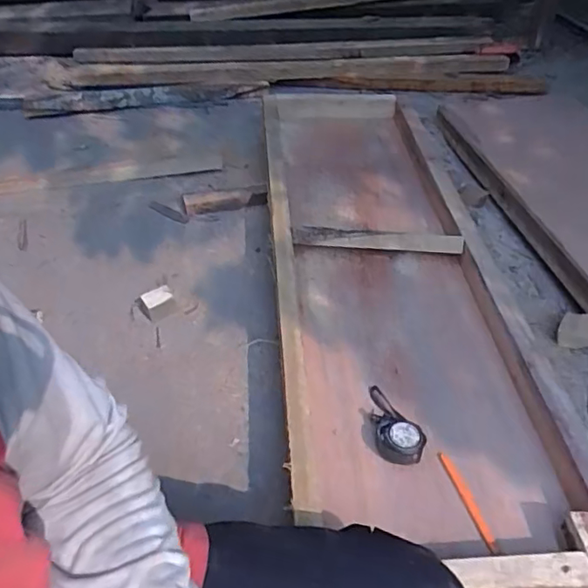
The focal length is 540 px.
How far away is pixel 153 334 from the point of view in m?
0.993

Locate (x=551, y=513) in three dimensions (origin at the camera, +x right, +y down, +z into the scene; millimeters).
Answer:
(332, 281, 719)

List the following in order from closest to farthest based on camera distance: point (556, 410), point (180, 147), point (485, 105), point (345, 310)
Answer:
point (556, 410) → point (345, 310) → point (180, 147) → point (485, 105)

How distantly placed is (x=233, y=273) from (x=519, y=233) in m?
0.624

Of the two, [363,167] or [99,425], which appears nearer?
[99,425]

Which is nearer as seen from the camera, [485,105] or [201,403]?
[201,403]

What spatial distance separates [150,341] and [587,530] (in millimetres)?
710

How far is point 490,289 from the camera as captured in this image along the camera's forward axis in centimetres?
100.1

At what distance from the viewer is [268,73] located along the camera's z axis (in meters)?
1.589

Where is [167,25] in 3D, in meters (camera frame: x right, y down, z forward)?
(-0.431, -0.917, 1.810)

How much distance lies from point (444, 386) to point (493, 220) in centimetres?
51.3

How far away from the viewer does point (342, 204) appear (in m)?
1.188

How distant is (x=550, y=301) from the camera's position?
107.1cm

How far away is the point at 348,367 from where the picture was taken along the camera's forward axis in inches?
35.25

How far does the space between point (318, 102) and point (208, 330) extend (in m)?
0.739

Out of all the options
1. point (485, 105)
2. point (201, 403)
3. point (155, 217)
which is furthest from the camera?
point (485, 105)

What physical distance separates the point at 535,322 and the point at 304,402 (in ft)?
1.757

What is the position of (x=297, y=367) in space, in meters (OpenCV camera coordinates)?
(0.004, 0.110, 0.824)

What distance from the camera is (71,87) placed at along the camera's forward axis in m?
1.599

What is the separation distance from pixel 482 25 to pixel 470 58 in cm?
15.7

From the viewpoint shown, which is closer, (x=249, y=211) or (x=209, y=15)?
(x=249, y=211)

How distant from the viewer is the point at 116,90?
5.125 ft

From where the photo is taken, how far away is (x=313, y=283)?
1027 mm
